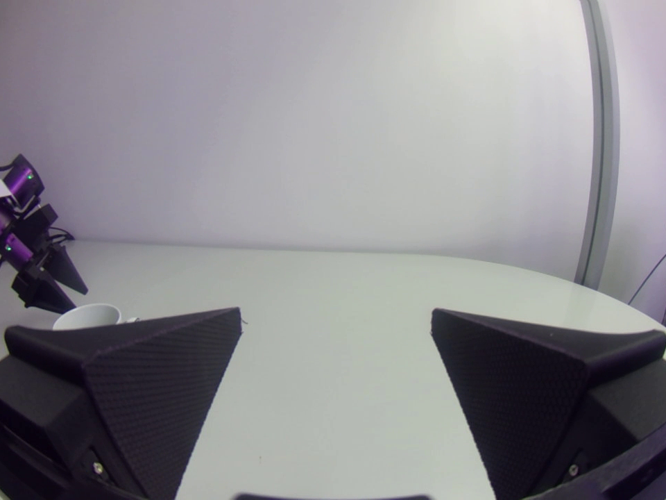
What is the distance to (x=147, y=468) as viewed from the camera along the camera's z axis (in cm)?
5.0

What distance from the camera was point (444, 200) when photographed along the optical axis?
75.1 centimetres

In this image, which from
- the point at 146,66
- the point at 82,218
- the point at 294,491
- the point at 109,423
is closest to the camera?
the point at 109,423

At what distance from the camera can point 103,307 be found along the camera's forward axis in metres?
0.268

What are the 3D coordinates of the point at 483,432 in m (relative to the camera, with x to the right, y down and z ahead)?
(0.042, 0.053, 0.073)

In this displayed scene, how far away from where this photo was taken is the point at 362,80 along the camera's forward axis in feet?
2.226

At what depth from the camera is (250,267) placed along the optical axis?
678 millimetres

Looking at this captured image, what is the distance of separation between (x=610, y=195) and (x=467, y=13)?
1.854ft

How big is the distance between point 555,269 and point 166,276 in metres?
1.033

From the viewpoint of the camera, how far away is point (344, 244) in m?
0.804

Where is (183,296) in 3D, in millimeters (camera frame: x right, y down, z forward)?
(-271, 86, 530)

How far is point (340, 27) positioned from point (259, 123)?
317 mm

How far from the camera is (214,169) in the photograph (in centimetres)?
76.9

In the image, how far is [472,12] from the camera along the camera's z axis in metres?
0.589

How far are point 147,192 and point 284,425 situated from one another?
2.611ft

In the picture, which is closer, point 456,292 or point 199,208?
point 456,292

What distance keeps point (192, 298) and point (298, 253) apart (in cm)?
31.4

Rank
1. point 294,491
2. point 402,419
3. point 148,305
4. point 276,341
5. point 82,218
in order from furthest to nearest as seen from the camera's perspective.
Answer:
point 82,218
point 148,305
point 276,341
point 402,419
point 294,491

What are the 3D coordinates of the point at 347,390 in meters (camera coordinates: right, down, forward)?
(0.016, 0.153, 0.323)

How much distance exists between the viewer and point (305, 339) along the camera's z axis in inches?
16.61

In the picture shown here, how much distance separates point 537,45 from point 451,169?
46.2 cm

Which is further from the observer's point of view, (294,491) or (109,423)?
(294,491)

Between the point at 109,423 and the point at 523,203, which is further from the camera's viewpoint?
the point at 523,203
